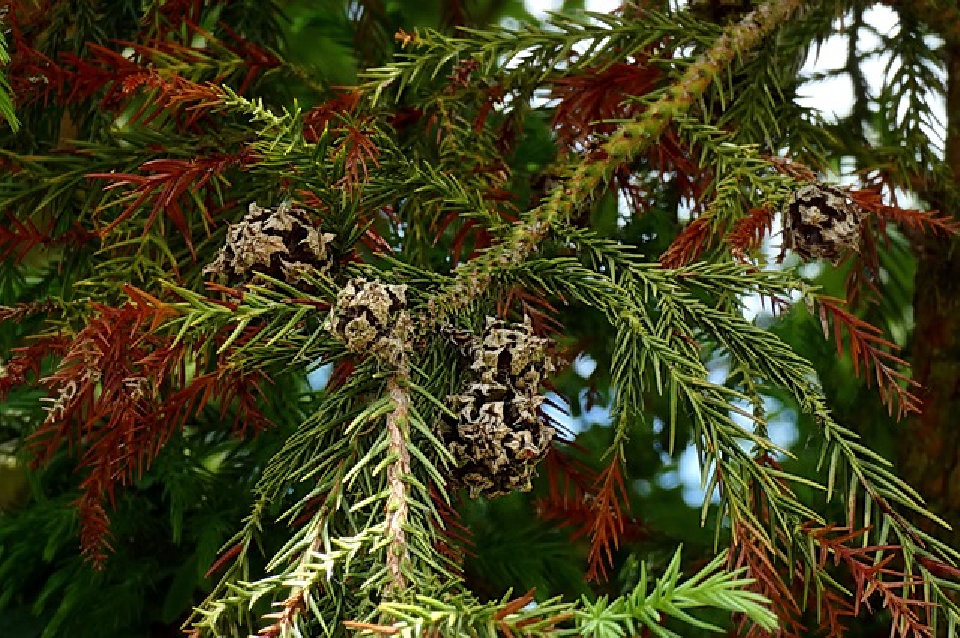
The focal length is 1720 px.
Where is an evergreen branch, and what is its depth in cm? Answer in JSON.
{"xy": [530, 50], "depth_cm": 40.8}
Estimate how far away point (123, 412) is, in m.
0.343
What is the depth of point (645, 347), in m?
0.321
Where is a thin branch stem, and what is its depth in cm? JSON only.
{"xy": [396, 482], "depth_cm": 30.1}
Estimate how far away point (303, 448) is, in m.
0.324
